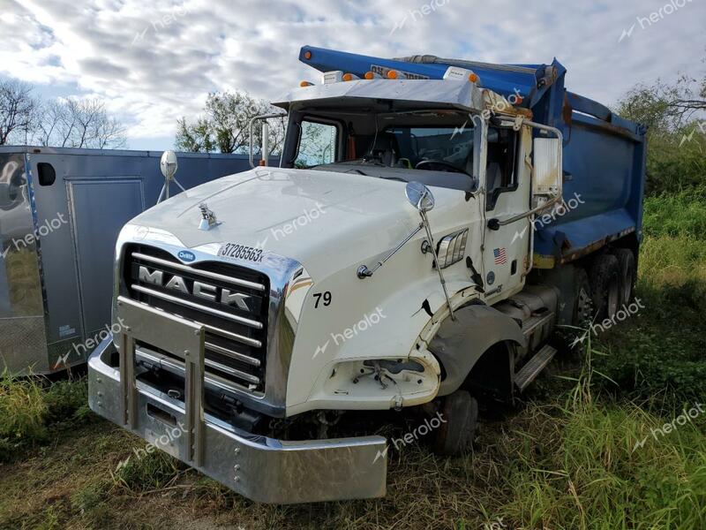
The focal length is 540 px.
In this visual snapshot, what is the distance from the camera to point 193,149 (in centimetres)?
2353

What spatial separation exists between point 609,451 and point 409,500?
128 cm

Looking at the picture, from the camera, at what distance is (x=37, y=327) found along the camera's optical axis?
4.90 m

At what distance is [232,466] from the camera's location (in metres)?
2.61

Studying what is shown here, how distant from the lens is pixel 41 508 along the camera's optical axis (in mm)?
3281

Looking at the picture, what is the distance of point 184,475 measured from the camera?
11.7 feet

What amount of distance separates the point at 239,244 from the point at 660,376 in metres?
3.62

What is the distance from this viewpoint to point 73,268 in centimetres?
520

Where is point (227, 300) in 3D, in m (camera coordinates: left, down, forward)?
(0.65, 0.18, 2.78)

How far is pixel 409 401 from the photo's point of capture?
280cm

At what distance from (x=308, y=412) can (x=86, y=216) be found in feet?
11.7

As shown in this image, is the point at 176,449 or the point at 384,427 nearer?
the point at 176,449

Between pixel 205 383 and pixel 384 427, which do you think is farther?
pixel 384 427

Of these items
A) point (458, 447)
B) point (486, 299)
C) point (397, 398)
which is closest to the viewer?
point (397, 398)

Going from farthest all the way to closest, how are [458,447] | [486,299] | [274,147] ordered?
[274,147], [486,299], [458,447]

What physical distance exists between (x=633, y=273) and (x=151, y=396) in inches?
298

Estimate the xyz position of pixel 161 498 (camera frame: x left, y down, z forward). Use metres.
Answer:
(1.21, 1.47, 3.39)

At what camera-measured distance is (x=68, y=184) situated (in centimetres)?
512

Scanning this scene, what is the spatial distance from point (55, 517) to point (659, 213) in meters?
15.2

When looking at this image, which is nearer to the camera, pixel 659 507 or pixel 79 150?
pixel 659 507

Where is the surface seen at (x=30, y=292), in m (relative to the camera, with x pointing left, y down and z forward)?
(2.92, 0.25, 4.86)

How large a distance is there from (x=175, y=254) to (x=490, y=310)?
2003 millimetres

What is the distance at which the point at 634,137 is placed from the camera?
25.5ft
